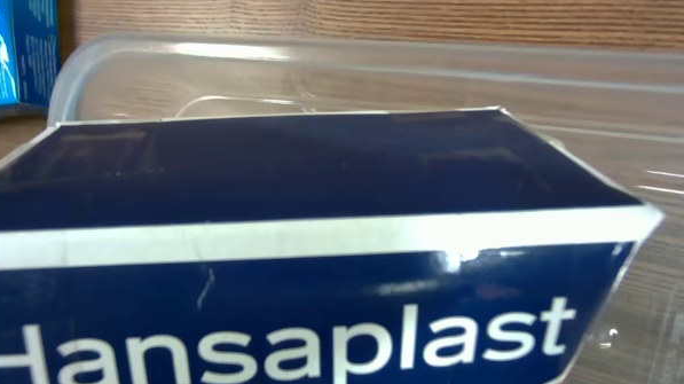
**Question:** Suppose a fan blew on the blue box at <5, 52> from the side that faces the centre of the picture. Which way would it get pushed, left or right?
**Answer:** left

**Question:** Measuring x from the photo's centre, increasing to the right, is the blue box at <5, 52>'s horizontal error negative or positive?
**Answer:** negative

**Question:** Which way should the container at <596, 98> slide to reach the nearer side edge of the photo, right or left?
**Answer:** right

